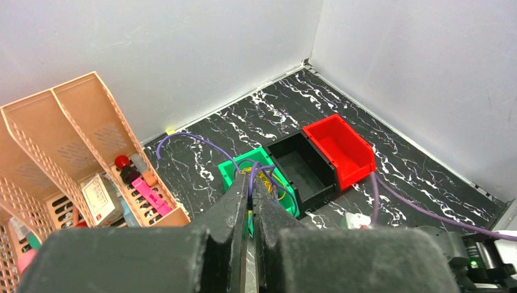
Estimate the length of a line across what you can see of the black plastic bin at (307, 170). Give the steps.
True span ≈ 19.1 cm
Edges: (288, 135), (322, 205)
Span in the image = √((322 - 288)² + (205 - 135)²) = 78 px
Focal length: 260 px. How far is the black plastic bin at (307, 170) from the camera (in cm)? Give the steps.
Distance = focal length × true span / span in the image = 260 × 19.1 / 78 = 63.7 cm
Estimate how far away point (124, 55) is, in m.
0.573
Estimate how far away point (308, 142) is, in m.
0.669
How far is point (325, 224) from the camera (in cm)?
62.0
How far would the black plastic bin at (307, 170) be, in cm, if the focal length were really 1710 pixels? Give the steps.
Distance = focal length × true span / span in the image = 1710 × 19.1 / 78 = 418.7 cm
